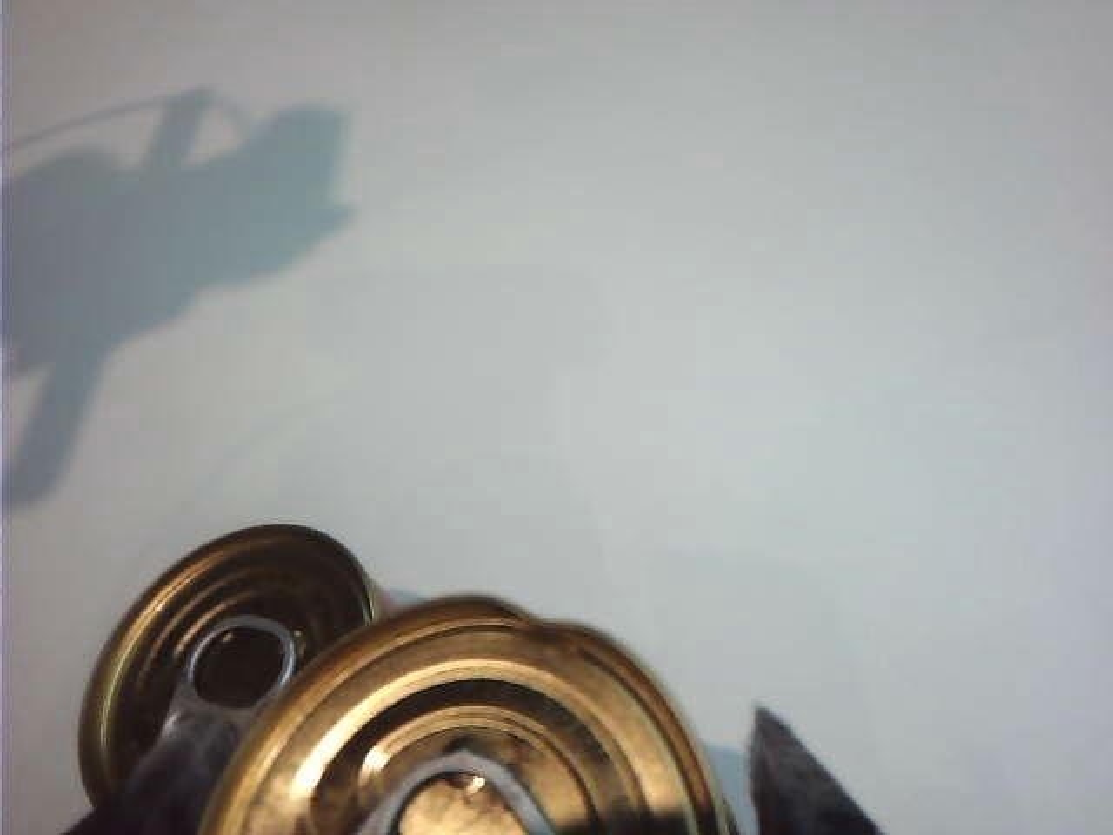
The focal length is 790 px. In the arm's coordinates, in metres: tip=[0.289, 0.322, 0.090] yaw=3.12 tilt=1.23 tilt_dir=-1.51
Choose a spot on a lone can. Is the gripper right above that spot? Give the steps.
Lone can: at (226, 654)
Where the gripper would land: (492, 722)
Gap right in the picture: about -0.055 m
Gap up in the picture: about 0.021 m
Picture right, in the arm's axes = (cos(yaw), sin(yaw)) = (cos(3.12), sin(3.12)) = (-1.000, 0.022)
Picture up, in the arm's axes = (-sin(yaw), cos(yaw)) = (-0.022, -1.000)
Move = gap right * picture right + gap up * picture up = -0.055 * (-1.000, 0.022) + 0.021 * (-0.022, -1.000) = (0.055, -0.022) m
New position = tip + move = (0.289, 0.322) + (0.055, -0.022) = (0.344, 0.300) m
Distance to move = sqrt(0.055^2 + (-0.022)^2) = 0.059 m
Lined up (within 0.02 m)? 0.059 >= 0.02, so no
